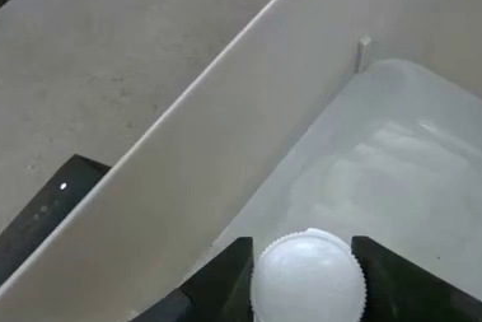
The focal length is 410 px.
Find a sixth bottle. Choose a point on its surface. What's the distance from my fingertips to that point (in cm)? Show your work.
Where the fingertips would meet: at (308, 257), depth ≈ 11.0 cm
Sixth bottle: at (309, 289), depth ≈ 8.7 cm
Forward = object depth - fingertip depth = 8.7 - 11.0 = -2.3 cm
Right of the fingertips ≈ -0.2 cm
Down from the fingertips ≈ 0.3 cm
Straight-line distance = √(forward² + right² + down²) = √((-2.3)² + (-0.2)² + 0.3²) = 2.3 cm
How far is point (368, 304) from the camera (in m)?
0.09
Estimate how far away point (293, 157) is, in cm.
17.8
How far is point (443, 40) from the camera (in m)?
0.17
